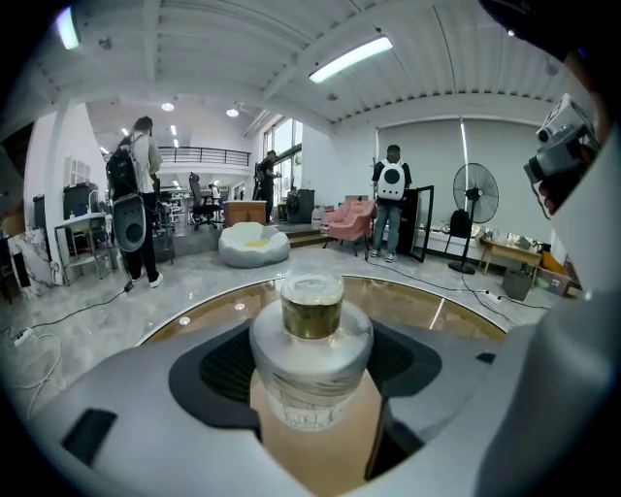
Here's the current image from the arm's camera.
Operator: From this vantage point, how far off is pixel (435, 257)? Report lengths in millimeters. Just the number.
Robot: 2064
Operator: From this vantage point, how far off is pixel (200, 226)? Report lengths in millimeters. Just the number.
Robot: 2770
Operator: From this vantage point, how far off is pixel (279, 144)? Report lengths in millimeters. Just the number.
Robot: 5211
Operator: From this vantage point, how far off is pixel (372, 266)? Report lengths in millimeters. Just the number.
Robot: 1720
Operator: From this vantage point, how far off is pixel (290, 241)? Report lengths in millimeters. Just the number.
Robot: 2521
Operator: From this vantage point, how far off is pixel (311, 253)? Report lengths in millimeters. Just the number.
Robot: 2183
